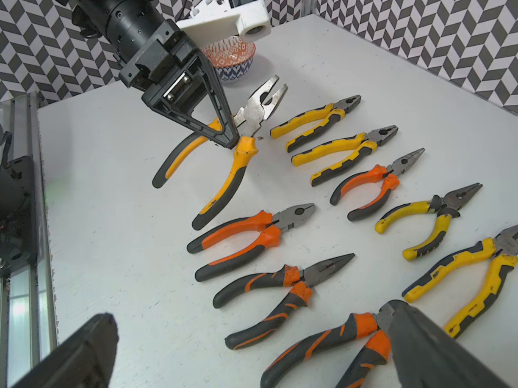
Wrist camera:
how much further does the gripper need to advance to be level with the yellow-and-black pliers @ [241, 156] I'd say 16.3 centimeters.
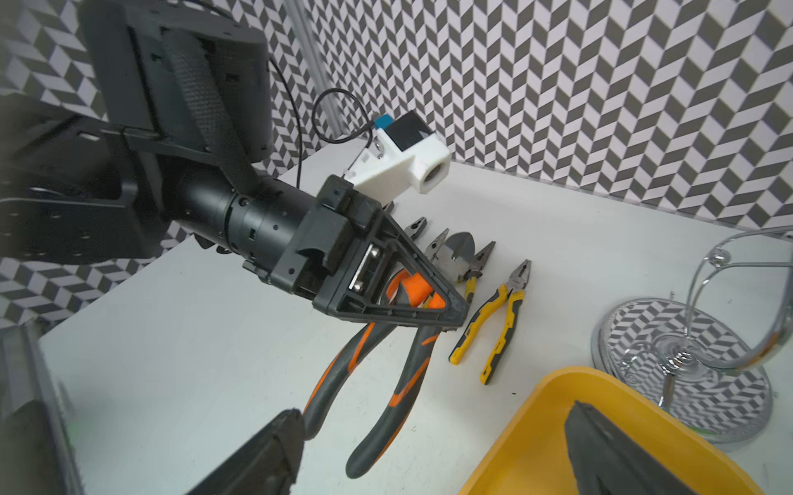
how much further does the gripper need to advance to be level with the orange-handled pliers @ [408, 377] I'd say 5.4 centimeters.
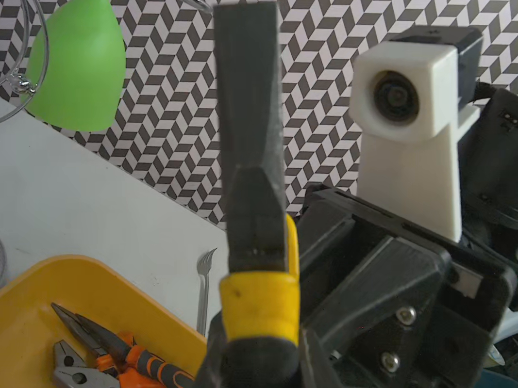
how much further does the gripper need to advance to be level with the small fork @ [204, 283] I'd say 29.7 centimeters.
